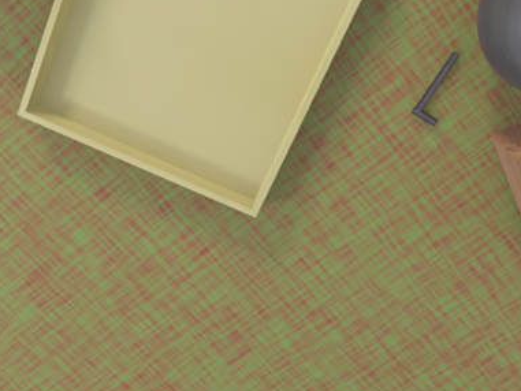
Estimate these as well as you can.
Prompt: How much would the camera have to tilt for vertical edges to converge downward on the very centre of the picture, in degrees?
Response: 21

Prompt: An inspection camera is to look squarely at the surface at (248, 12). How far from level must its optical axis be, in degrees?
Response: 90

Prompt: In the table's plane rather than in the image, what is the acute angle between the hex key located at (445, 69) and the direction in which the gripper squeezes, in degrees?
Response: 59

